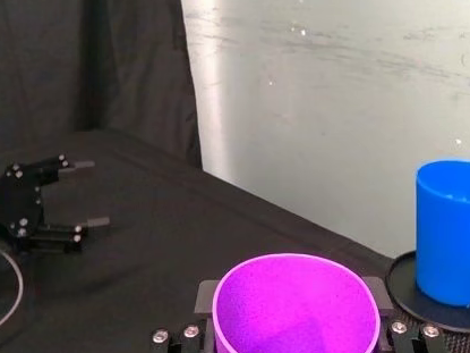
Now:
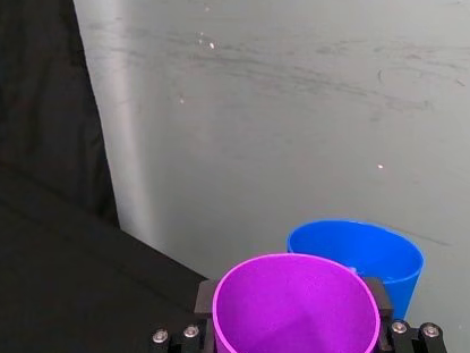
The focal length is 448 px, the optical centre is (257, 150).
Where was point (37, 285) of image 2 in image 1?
[177, 220]
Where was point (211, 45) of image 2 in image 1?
[302, 33]
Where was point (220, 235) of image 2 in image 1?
[298, 205]
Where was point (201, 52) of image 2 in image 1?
[292, 39]
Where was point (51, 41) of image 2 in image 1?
[159, 27]
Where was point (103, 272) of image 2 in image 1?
[228, 214]
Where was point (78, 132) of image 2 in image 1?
[177, 108]
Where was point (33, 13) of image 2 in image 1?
[146, 2]
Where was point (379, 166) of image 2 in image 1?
[457, 140]
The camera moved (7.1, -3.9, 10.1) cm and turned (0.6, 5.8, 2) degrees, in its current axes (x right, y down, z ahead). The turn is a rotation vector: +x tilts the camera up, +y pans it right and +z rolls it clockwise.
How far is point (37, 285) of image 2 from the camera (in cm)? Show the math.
In image 1: (177, 220)
Lens distortion: small
With the camera's turn undone = (177, 220) rotated by (-0.6, -5.8, -2) degrees = (132, 230)
Parallax in x = 132 - 37 = 95 px
Pixels from centre = 132 - 257 = -125 px
Depth = (focal length · move right - pixels from centre · move ahead) / parallax = (448 · 7.1 - (-125) · 10.1) / 95 = (3180.8 - (-1262.5)) / 95 = 4443.3 / 95 = 46.8 cm
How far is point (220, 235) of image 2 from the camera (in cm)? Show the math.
In image 1: (298, 205)
Lens distortion: small
With the camera's turn undone = (298, 205) rotated by (-0.6, -5.8, -2) degrees = (255, 209)
Parallax in x = 255 - 220 = 35 px
Pixels from centre = 255 - 257 = -2 px
Depth = (focal length · move right - pixels from centre · move ahead) / parallax = (448 · 7.1 - (-2) · 10.1) / 35 = (3180.8 - (-20.2)) / 35 = 3201 / 35 = 91.5 cm
